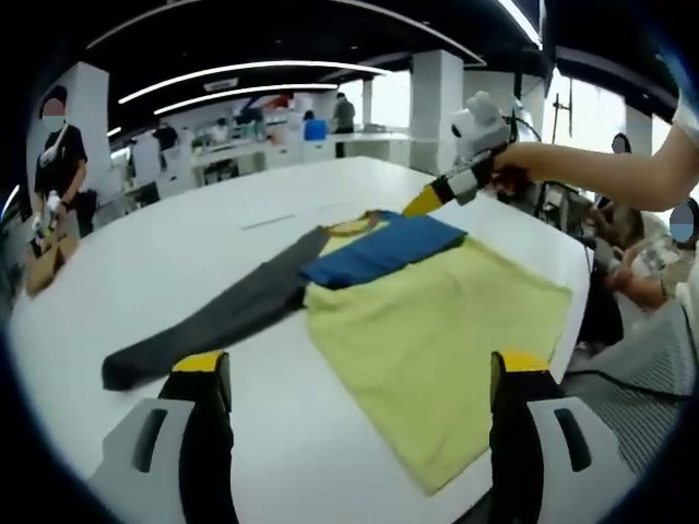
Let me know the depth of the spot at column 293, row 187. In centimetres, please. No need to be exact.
Approximately 71 cm.
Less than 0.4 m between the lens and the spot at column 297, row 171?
no
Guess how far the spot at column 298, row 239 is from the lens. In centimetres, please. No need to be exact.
Close to 42 cm.
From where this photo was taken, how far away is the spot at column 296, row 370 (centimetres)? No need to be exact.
Roughly 21 cm.
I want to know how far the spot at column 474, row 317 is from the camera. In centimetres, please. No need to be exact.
Maybe 26 cm.
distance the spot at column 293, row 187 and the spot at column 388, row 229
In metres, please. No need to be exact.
Just about 0.42 m.
